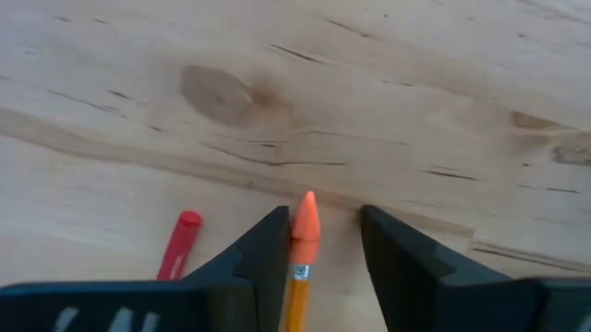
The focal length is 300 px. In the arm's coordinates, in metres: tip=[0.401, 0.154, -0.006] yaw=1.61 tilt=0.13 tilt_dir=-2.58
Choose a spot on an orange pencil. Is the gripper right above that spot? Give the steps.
Orange pencil: pixel (302, 258)
Where the gripper would land: (329, 217)
Offset right in the picture ~ -0.010 m
Offset up in the picture ~ -0.013 m
Picture right, in the arm's axes = (cos(yaw), sin(yaw)) = (cos(1.61), sin(1.61)) = (-0.039, 0.999)
Picture up, in the arm's axes = (-sin(yaw), cos(yaw)) = (-0.999, -0.039)
Move = offset right * picture right + offset up * picture up = -0.010 * (-0.039, 0.999) + (-0.013) * (-0.999, -0.039) = (0.013, -0.009) m
Target = tip + move = (0.401, 0.154) + (0.013, -0.009) = (0.414, 0.145) m
Distance to move = sqrt(0.013**2 + (-0.009)**2) = 0.016 m
Lined up (within 0.02 m)? 0.016 < 0.02, so yes
